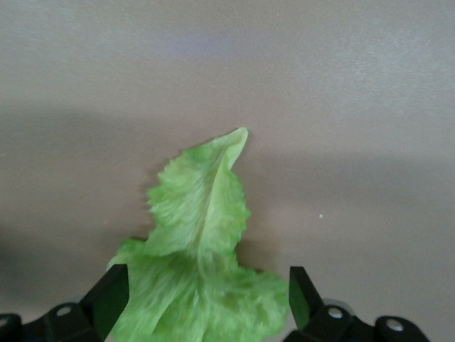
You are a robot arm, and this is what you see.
> Is the lettuce left or right of the gripper, and by how much?
left 1.3 cm
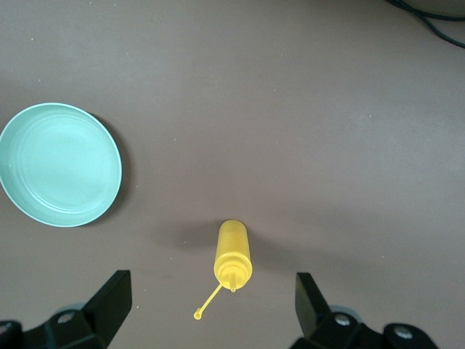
> Is the mint-green plate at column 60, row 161 left or right of the gripper, and by how much?
[A] left 27.4 cm
[B] right 27.4 cm
[A] left 27.4 cm
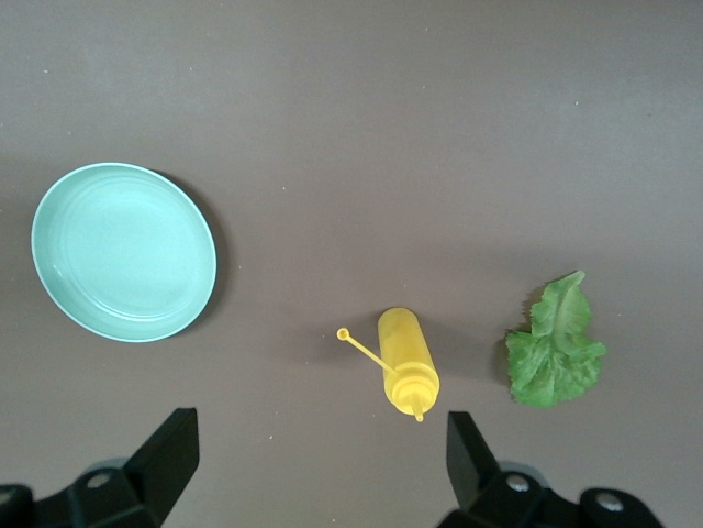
> Is the mint-green plate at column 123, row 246 left or right of the gripper, and by how much?
[A] left 24.5 cm
[B] right 24.5 cm
[A] left 24.5 cm
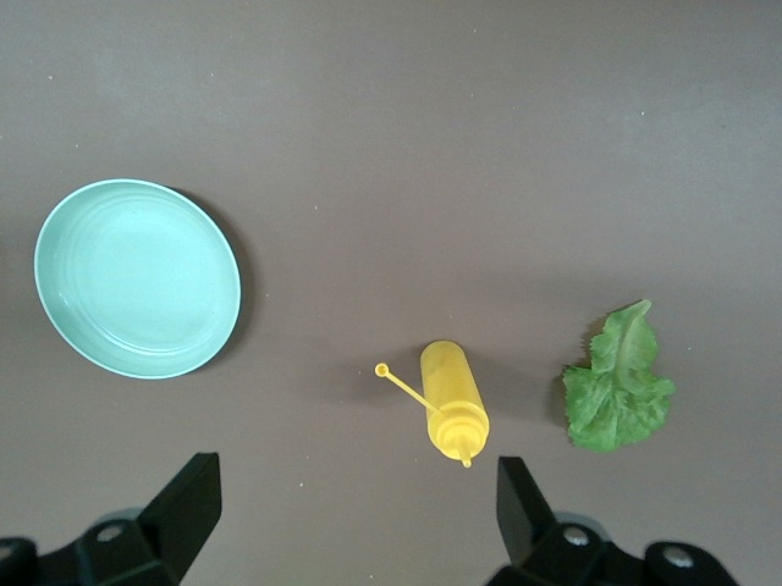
> Is the yellow squeeze bottle left or right of the gripper, and by how much?
[A] left 6.0 cm
[B] right 6.0 cm
[B] right 6.0 cm
